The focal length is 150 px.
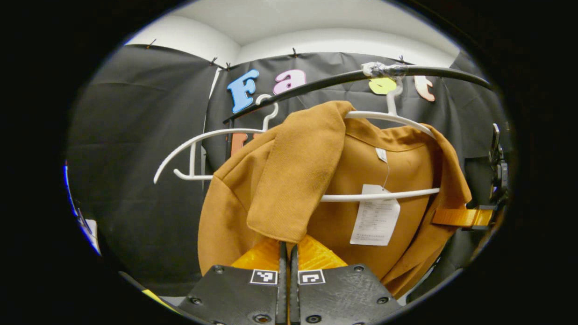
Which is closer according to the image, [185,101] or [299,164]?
[299,164]

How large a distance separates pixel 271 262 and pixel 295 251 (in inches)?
0.81

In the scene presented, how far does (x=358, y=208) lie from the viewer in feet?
0.46

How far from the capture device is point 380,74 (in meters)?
0.12

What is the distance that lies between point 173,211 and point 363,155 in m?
0.93

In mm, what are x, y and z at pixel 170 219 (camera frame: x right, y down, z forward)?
(-673, 362, 587)

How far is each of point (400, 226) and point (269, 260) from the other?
0.16 m

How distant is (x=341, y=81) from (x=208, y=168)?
0.91m

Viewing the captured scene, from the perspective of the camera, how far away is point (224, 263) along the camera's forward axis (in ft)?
0.33

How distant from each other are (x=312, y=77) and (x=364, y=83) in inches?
11.48

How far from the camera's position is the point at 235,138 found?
81.8 cm

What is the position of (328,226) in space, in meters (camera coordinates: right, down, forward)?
(0.040, 0.072, 0.133)

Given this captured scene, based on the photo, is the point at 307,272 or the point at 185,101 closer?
the point at 307,272

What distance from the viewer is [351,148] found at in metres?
0.14

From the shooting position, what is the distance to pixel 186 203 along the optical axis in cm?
69.2

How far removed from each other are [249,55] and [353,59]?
1.14m

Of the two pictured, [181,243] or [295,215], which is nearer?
[295,215]

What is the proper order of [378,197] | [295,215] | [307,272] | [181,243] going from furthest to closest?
[181,243] → [378,197] → [295,215] → [307,272]

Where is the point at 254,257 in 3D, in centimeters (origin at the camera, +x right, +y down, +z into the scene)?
(-2.4, 7.4, 8.1)

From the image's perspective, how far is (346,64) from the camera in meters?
0.66

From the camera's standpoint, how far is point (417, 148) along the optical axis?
14.0cm

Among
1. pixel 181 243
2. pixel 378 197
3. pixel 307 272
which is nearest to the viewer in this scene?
pixel 307 272

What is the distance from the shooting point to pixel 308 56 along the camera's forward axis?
728mm
